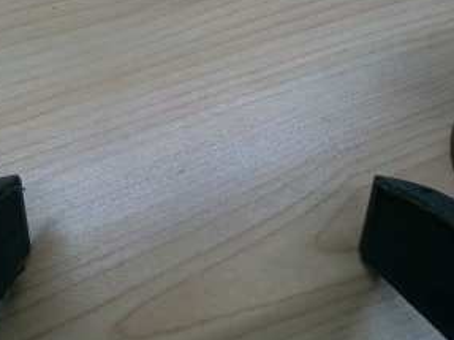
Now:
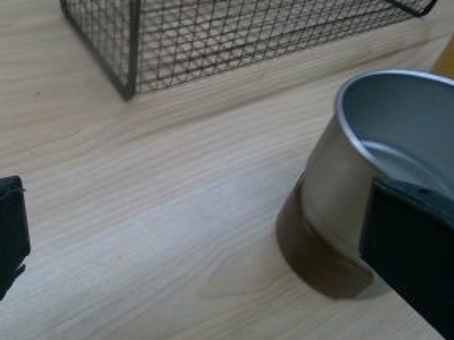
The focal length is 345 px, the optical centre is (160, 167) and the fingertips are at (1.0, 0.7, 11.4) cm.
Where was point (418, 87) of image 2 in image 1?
out of view
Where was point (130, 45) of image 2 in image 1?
out of view
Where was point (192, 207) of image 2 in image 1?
[303, 102]
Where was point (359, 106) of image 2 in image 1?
out of view
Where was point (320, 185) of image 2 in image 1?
out of view
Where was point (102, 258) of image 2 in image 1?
[153, 170]
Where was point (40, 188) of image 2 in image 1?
[64, 60]
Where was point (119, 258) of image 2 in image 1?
[181, 172]
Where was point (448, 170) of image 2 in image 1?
out of view
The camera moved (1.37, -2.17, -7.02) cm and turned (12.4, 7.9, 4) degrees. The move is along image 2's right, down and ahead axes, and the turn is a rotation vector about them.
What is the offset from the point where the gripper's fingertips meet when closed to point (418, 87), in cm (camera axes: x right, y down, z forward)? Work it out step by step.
In image 1: out of view, so can't triangulate
Estimated depth ~ 15.2 cm
Right of the camera ~ 11.5 cm
Down from the camera ~ -3.6 cm
From the fingertips = (right, down, depth) - fingertips = (11.5, -3.6, 15.2) - (1.0, 0.7, 11.4) = (10.5, -4.3, 3.8) cm
If I closed now, would that point be between the fingertips? no
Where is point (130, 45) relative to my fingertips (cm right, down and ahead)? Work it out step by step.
In image 1: out of view, so can't triangulate
Estimated depth ~ 21.4 cm
Right of the camera = (x - centre x) * depth / focal length = (130 - 160) * 21.4 / 345 = -1.9 cm
Down from the camera = (y - centre y) * depth / focal length = (45 - 167) * 21.4 / 345 = -7.6 cm
From the fingertips = (right, down, depth) - fingertips = (-1.9, -7.6, 21.4) - (1.0, 0.7, 11.4) = (-2.9, -8.3, 10.0) cm
If I closed now, would that point be between the fingertips? no
